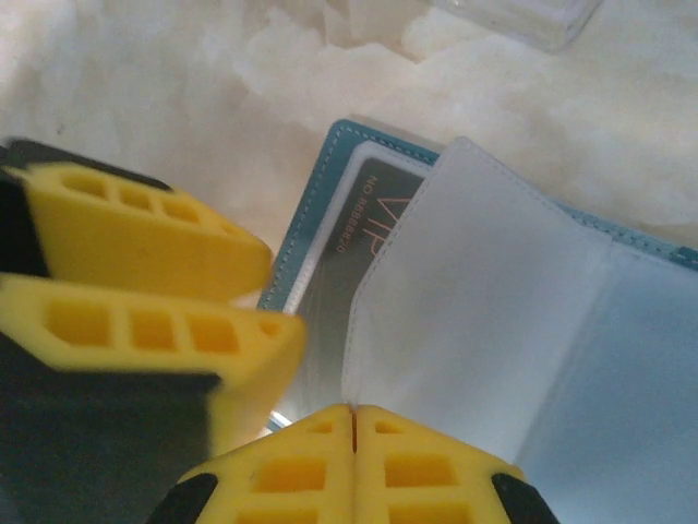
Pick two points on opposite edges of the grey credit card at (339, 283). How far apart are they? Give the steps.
Actual size ≈ 9.2 cm
Endpoints: (288, 417), (391, 150)
Apparent size = √((391 − 288)² + (417 − 150)²) = 286 px
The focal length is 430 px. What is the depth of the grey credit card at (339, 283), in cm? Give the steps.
Distance = focal length × actual size ÷ apparent size = 430 × 9.2 ÷ 286 = 13.8 cm
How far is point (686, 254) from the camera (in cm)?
10.6
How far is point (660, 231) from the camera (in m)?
0.110
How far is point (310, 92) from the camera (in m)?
0.150
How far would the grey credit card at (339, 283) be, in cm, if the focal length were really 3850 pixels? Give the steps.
Distance = focal length × actual size ÷ apparent size = 3850 × 9.2 ÷ 286 = 123.8 cm
